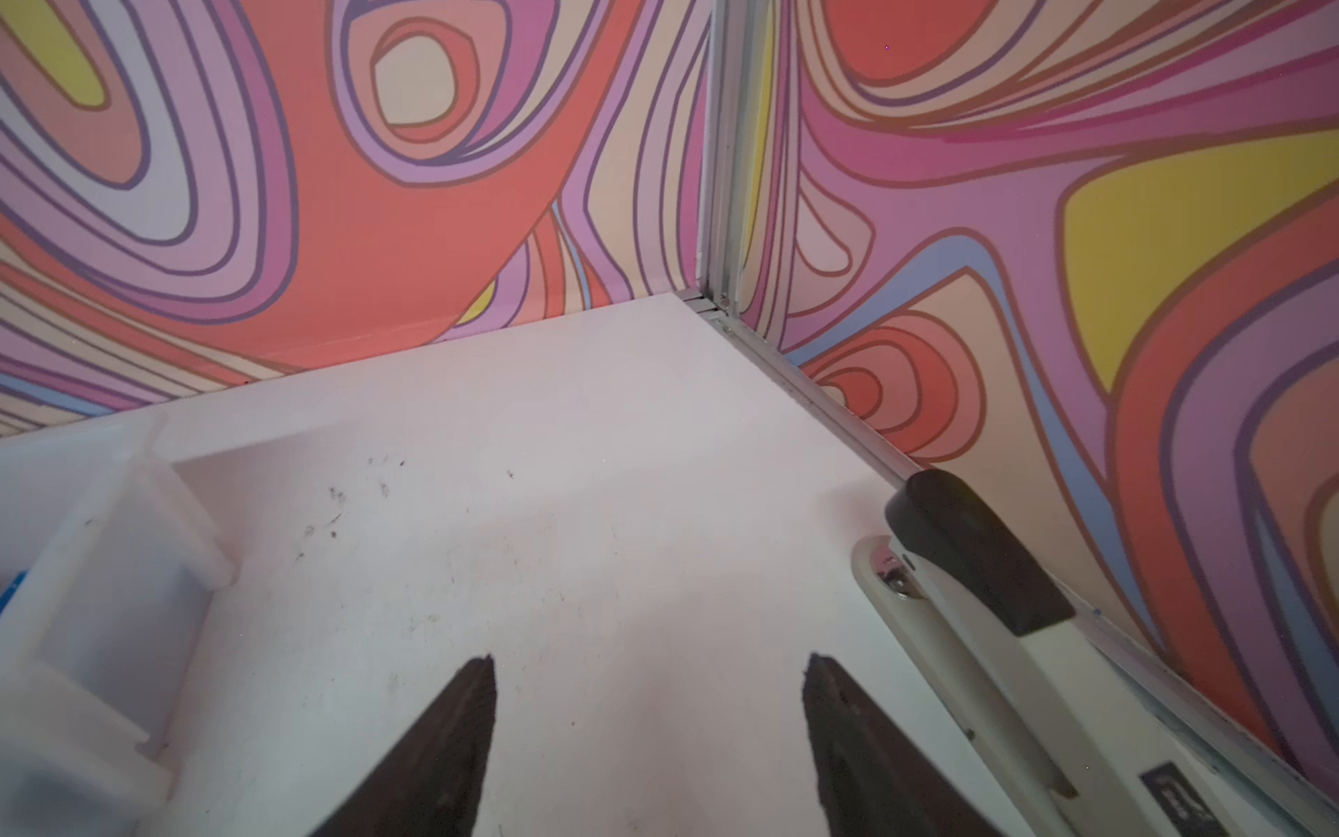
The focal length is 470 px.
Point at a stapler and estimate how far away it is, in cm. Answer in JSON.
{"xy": [978, 559], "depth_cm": 17.0}
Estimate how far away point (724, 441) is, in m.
0.308
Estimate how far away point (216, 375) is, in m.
0.394
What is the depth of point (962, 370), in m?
0.303
